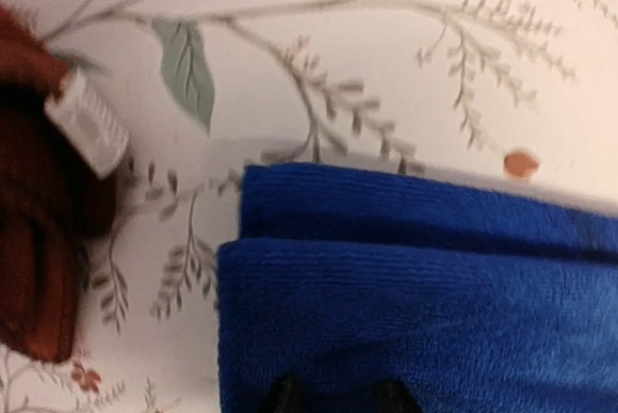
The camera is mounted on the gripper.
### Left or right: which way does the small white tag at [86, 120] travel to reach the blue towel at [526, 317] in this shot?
Right.

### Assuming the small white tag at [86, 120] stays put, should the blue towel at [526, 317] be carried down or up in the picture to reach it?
Up.

